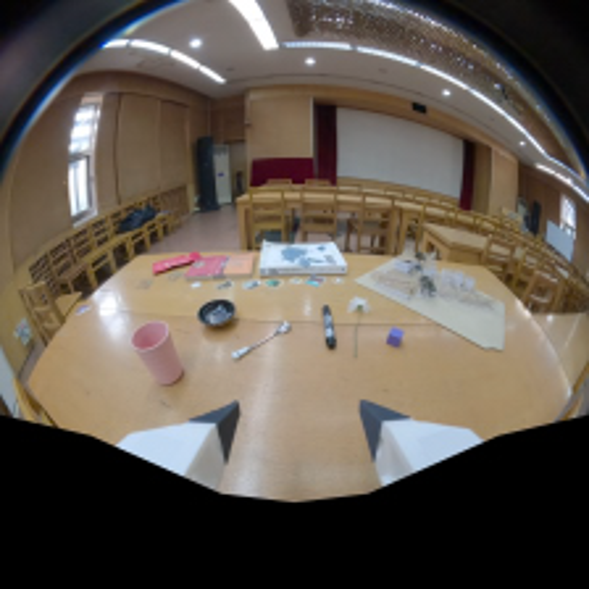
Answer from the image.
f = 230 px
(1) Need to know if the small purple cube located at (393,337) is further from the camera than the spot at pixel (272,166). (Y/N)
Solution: N
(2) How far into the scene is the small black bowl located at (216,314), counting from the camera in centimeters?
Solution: 55.2 centimetres
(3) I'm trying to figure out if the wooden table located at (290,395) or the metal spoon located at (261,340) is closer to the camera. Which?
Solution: the wooden table
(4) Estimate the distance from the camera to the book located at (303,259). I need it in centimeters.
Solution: 77.3 centimetres
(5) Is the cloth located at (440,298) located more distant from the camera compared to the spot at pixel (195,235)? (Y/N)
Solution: N
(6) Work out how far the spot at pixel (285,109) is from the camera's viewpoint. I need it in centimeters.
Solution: 443.4 centimetres
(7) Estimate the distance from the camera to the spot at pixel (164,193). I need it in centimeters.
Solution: 406.4 centimetres
